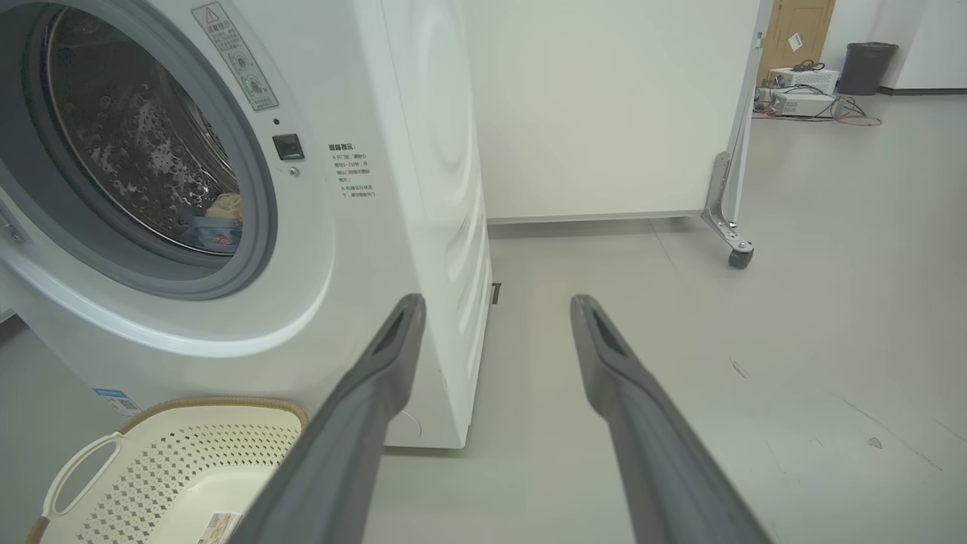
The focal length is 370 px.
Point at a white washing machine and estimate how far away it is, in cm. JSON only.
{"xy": [243, 197], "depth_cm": 35.0}
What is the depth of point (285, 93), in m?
0.294
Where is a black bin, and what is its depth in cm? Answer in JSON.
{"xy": [867, 55], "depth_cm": 188.9}
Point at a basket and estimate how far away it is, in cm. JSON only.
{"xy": [179, 480], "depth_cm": 54.5}
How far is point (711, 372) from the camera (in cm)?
66.1
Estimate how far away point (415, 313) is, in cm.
10.1
